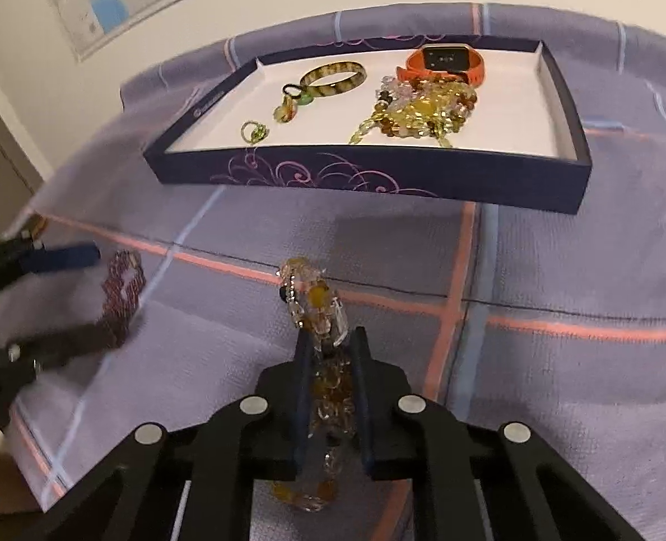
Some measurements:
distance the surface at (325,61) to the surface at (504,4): 21.3 centimeters
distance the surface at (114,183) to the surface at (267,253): 23.6 centimeters
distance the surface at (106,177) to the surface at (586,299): 42.2 centimeters
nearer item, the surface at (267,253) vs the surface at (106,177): The surface at (267,253)
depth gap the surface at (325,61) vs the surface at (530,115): 11.0 centimeters
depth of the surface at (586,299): 11.2 centimeters
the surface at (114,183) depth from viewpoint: 29.3 centimeters
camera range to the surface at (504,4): 25.2 centimeters
